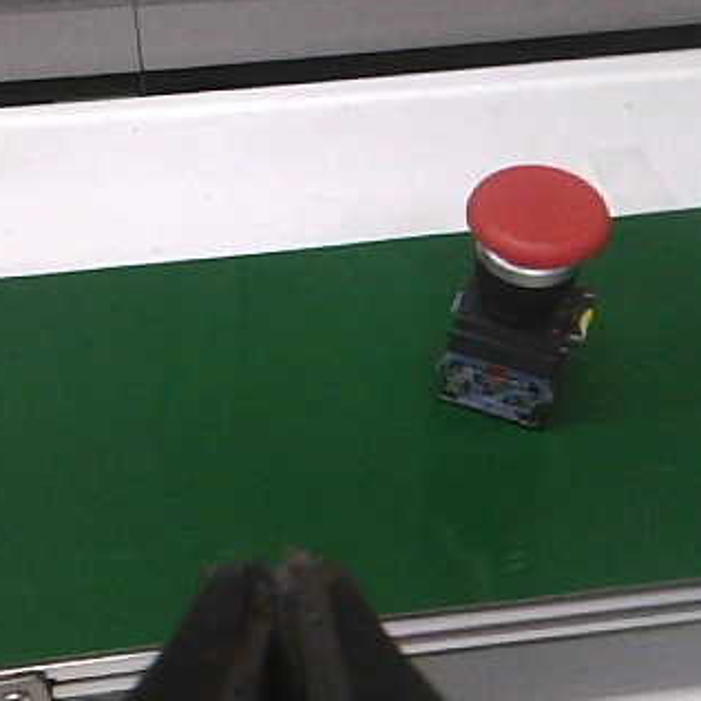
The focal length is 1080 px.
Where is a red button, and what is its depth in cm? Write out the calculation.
Location: (538, 215)
Edges: (467, 217), (609, 217)
Apparent size = 609 - 467 = 142 px
True size: about 3.7 cm
Distance = focal length * true size / apparent size = 1080 * 3.7 / 142 = 28.1 cm
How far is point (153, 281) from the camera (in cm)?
37.9
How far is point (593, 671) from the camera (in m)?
0.360
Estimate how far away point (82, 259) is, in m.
0.484
